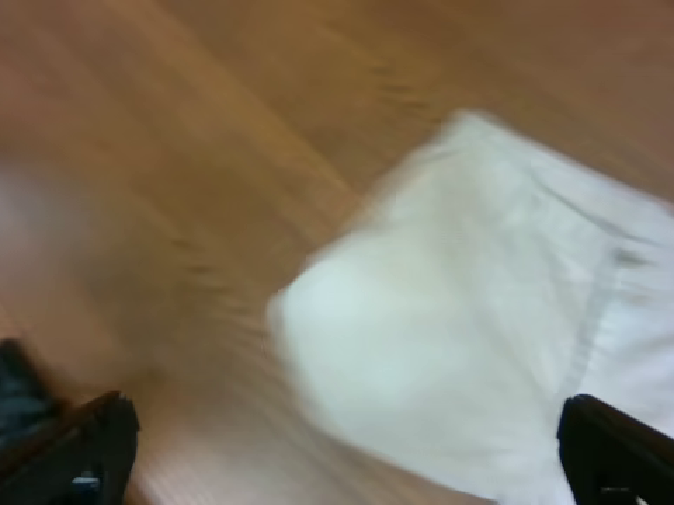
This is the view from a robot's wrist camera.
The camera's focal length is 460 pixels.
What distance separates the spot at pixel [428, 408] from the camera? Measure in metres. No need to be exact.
0.41 metres
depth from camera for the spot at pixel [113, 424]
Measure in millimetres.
88 millimetres
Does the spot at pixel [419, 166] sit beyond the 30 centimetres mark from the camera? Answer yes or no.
yes
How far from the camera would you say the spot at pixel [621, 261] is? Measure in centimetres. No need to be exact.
42 centimetres
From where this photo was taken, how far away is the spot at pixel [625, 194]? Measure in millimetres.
427 millimetres
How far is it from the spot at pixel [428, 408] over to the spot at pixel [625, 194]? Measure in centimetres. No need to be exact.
28 centimetres
